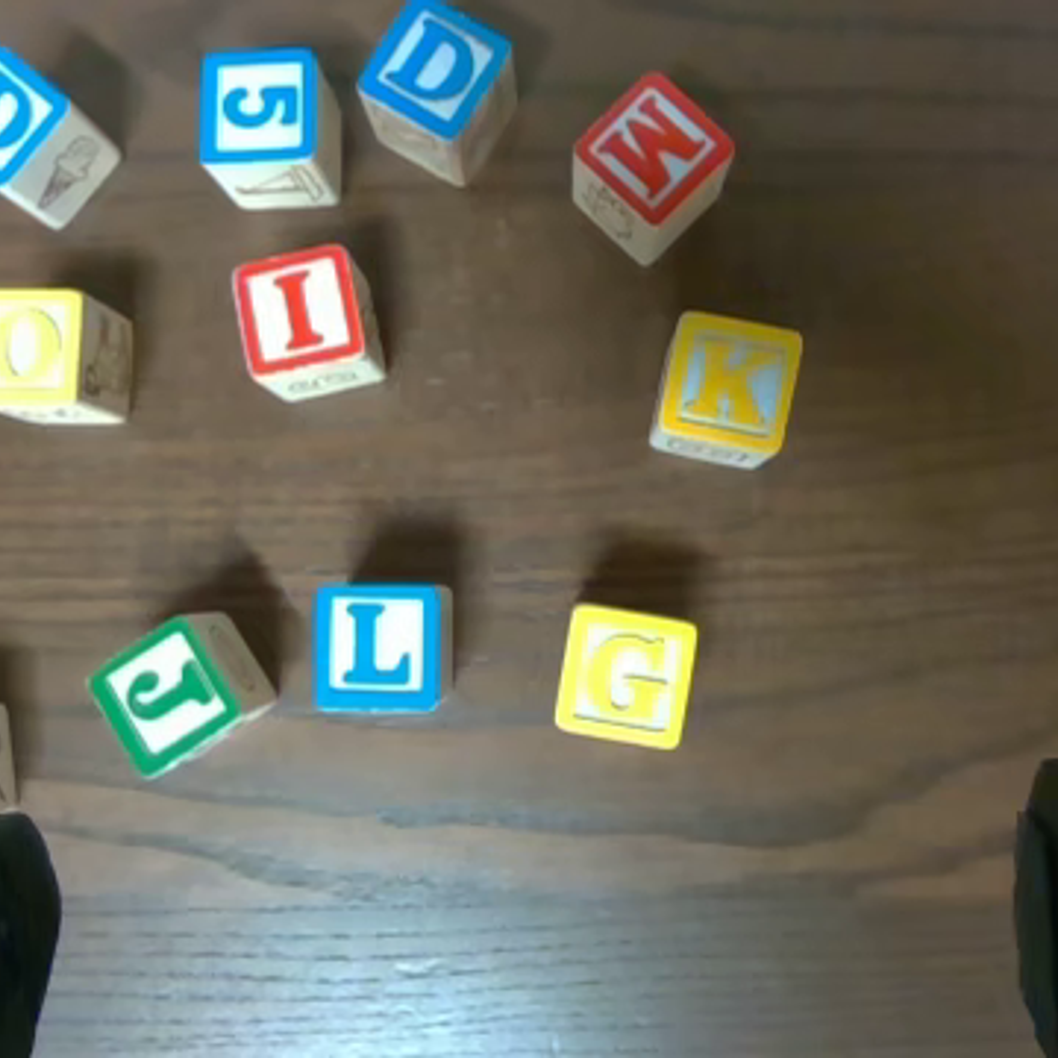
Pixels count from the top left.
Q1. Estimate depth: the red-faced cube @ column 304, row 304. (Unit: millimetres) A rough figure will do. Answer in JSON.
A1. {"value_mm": 238}

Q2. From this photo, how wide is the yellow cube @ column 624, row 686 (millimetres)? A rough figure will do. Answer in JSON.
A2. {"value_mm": 30}

